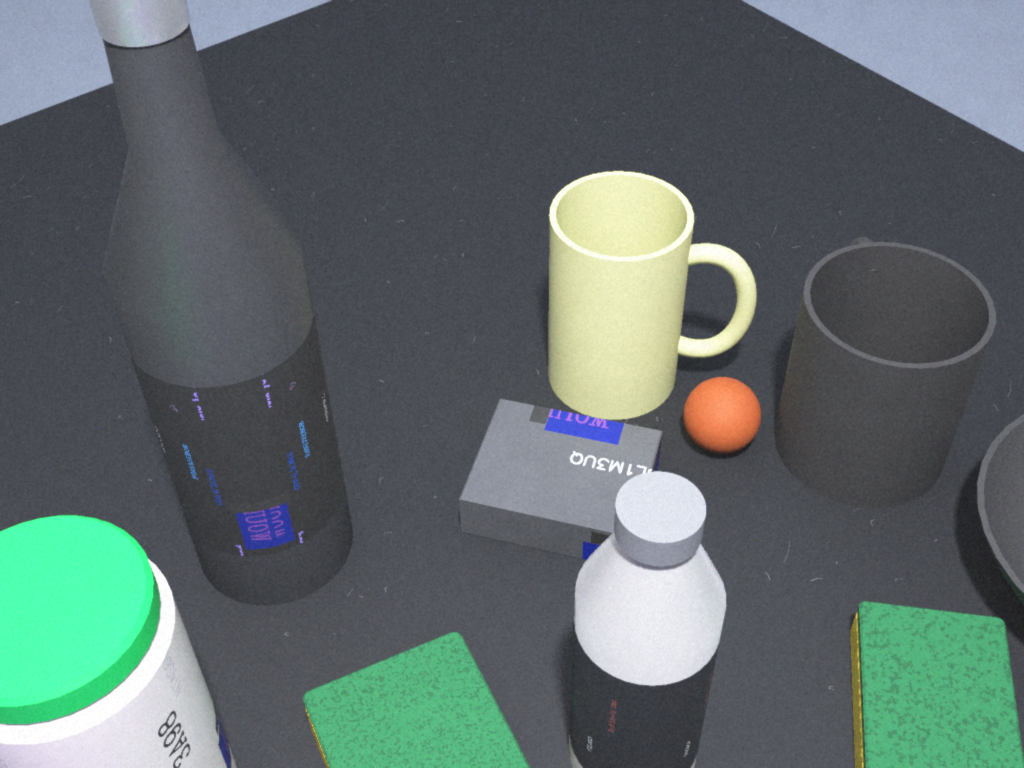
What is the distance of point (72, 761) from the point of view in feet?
1.318

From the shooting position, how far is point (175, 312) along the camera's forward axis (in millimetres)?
447

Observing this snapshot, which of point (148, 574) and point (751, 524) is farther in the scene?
point (751, 524)

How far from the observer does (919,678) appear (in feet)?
1.713

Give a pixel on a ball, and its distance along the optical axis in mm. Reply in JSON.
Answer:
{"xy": [722, 415], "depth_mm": 615}

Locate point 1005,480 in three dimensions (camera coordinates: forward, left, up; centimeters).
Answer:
(58.9, -23.8, -4.7)

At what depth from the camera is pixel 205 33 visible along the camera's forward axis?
2253 mm

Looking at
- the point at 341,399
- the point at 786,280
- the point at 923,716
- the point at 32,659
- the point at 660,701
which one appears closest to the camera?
the point at 32,659

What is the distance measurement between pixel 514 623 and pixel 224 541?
0.139 metres

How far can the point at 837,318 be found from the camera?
63.5 cm

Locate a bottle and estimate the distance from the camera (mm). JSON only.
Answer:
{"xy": [645, 632], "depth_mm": 420}

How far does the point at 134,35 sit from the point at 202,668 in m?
0.295

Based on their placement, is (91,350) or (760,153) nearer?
(91,350)

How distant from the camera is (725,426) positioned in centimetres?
61.6

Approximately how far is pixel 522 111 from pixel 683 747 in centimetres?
51.5

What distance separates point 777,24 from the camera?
0.944m

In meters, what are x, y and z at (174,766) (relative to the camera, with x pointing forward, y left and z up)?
(0.440, 0.122, -0.138)

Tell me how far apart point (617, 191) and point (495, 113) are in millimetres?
257

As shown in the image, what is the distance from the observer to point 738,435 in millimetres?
619
